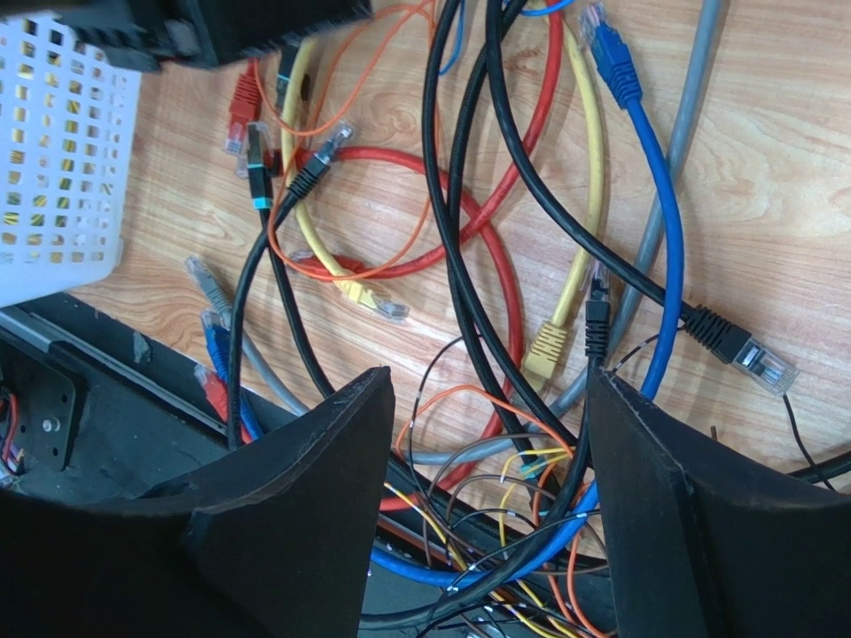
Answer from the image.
As seen from the wrist camera, should the yellow plug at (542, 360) be pushed left or right so that it lines up with the gripper?

left

Looking at the picture, are the fingertips to the right or to the left of the white basket at (41, 103)?

right

Image-space vertical direction needed to move the white basket at (41, 103) onto the yellow plug: up or down?

down

Is 30 mm forward too short, in the sense that the gripper's fingertips would stop short of the yellow plug? Yes or no?

Yes

